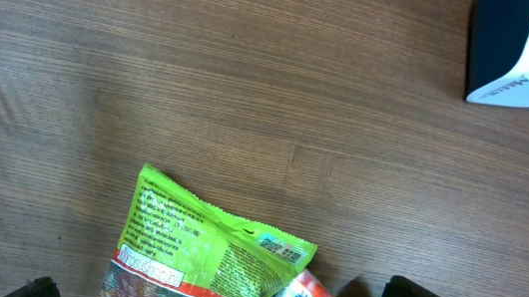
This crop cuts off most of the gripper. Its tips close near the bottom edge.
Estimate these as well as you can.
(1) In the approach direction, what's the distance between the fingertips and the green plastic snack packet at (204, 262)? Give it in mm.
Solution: 104 mm
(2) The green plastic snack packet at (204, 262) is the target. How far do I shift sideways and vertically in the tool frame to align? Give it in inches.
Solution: 0.5 in to the left, then 3.0 in down
